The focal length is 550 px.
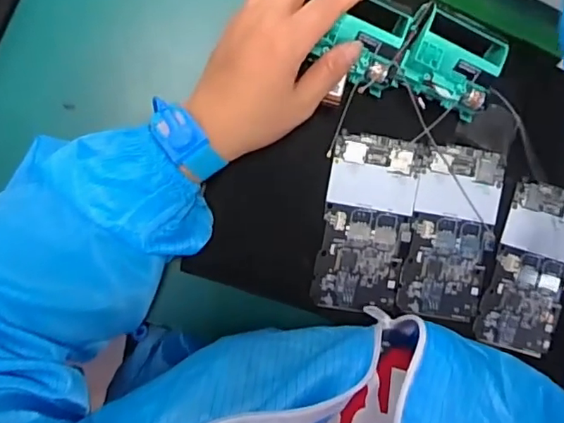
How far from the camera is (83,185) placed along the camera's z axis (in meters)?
0.33

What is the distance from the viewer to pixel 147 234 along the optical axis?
343 millimetres

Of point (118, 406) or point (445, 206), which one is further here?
point (445, 206)

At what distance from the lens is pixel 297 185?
40.8cm

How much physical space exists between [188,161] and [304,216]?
106mm

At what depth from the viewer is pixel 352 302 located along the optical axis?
411 mm

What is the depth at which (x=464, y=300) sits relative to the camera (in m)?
0.43

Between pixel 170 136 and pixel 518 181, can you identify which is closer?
pixel 170 136

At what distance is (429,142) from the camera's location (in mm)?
412

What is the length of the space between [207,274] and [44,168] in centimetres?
13.7

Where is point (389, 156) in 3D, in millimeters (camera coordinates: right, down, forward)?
(80, -41, 407)

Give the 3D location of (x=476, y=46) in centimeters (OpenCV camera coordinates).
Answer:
(14.5, -12.4, 41.0)

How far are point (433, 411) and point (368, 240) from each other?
0.15 meters

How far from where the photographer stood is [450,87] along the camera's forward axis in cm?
39.0

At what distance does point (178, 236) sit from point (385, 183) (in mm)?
158

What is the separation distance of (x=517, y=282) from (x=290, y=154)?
20.6 centimetres

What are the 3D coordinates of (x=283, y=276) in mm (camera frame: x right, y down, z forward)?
(1, 49, 413)

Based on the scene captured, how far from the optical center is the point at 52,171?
33.4 centimetres

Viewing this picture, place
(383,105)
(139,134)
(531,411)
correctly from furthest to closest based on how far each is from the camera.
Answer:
(383,105) → (139,134) → (531,411)

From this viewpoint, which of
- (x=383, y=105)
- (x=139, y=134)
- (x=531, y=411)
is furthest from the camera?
(x=383, y=105)

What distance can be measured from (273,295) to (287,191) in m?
0.08

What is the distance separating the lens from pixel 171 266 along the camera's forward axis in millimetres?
420

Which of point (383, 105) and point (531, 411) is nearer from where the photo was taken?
point (531, 411)
